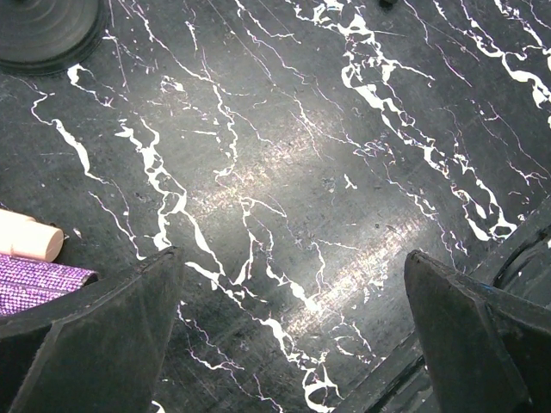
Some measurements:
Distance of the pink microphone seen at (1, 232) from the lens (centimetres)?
25.9 centimetres
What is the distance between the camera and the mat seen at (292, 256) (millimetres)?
304 millimetres
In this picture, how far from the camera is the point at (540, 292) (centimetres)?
32.7 centimetres
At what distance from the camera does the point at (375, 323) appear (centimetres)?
30.4 centimetres
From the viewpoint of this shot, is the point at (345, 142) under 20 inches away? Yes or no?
Yes
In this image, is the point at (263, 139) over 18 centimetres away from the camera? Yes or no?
Yes
